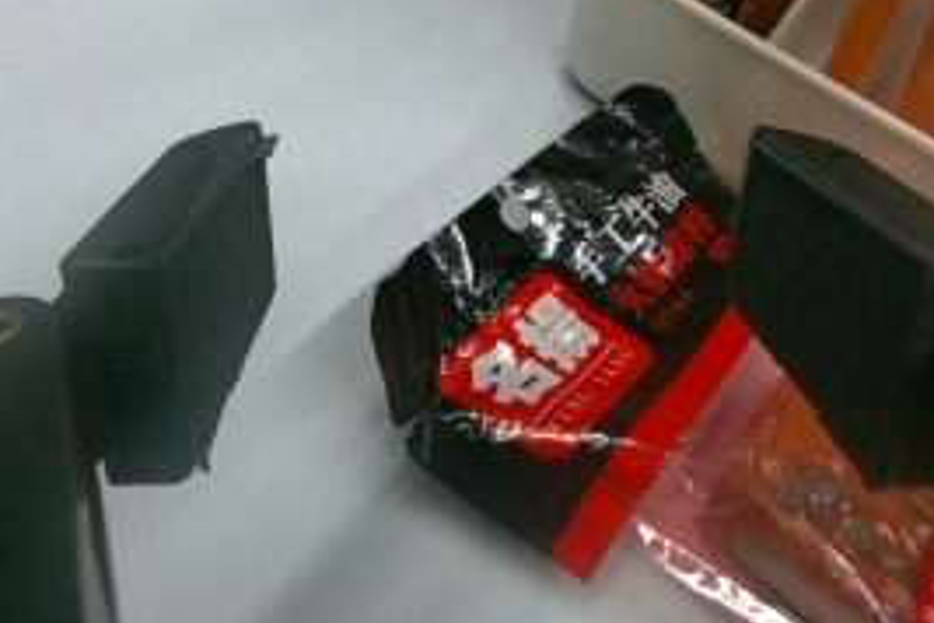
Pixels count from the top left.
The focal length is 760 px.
Width-wise, the packet at (561,334) comes in at 6.4 cm.
